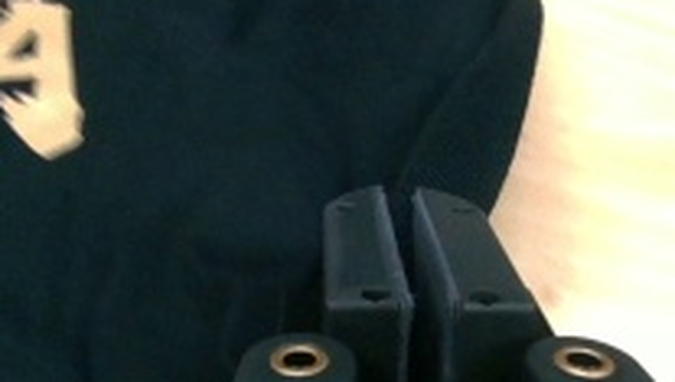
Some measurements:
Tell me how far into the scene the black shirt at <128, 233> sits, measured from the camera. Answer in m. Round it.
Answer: It's roughly 0.19 m from the lens.
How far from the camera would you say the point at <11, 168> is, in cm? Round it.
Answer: Close to 21 cm.
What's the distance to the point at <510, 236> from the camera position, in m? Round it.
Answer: I'd estimate 0.21 m.
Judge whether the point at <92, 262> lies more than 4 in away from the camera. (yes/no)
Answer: yes
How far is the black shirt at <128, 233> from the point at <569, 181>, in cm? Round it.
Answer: The distance is about 13 cm.
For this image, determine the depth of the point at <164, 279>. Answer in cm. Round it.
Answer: Depth: 19 cm.
